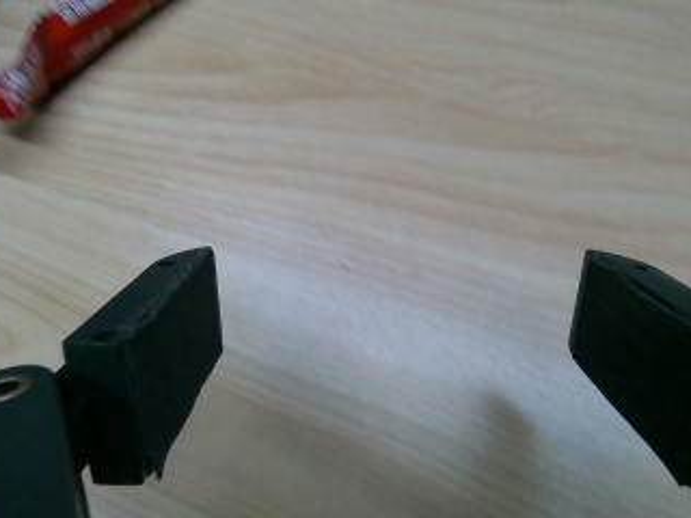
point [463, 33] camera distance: 203 mm.
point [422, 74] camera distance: 187 mm.
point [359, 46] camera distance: 197 mm.
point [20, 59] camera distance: 160 mm.
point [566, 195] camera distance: 154 mm.
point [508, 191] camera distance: 155 mm.
